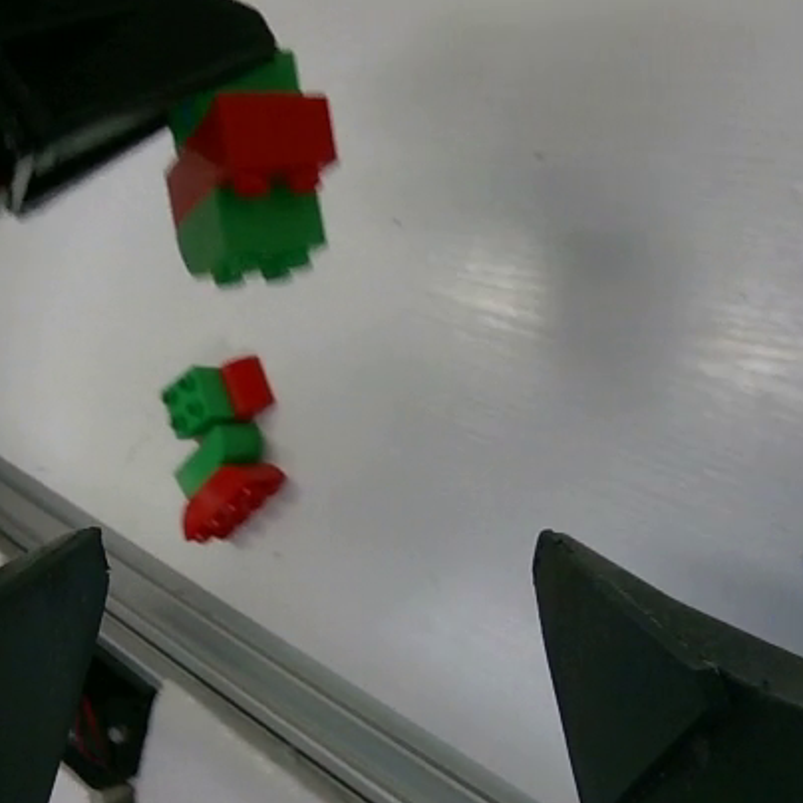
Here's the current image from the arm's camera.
If this photo were turned upside down, which would then appear higher in it: the green lego near (279, 76) or the square green plastic brick near (195, 400)?
A) the green lego B) the square green plastic brick
B
In a depth map from this camera where larger values mean farther, would the green lego near (279, 76) have a smaller value than the square green plastic brick near (195, 400)?
A) yes B) no
A
A laser rangefinder at the camera fires one pulse that strikes both the square green plastic brick near (195, 400) and the green lego near (279, 76). Does the reflection off the square green plastic brick near (195, 400) come back later?
A) yes B) no
A
